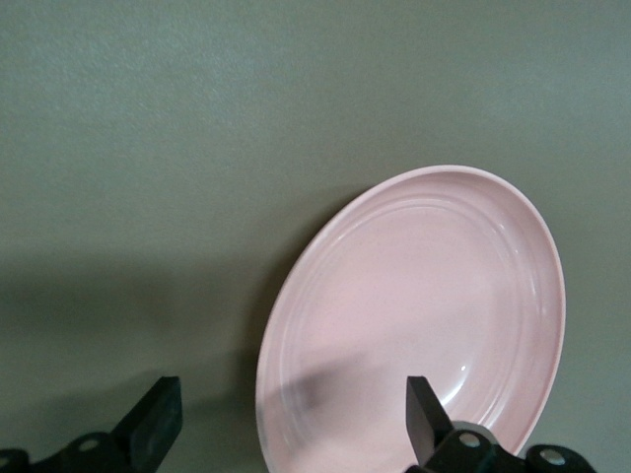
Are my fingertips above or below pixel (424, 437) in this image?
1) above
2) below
1

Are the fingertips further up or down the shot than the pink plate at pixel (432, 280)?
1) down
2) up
1

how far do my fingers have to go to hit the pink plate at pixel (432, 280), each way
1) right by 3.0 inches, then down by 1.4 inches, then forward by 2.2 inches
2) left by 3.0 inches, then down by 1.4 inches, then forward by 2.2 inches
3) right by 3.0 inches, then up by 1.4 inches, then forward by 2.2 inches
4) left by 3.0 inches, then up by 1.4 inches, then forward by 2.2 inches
3

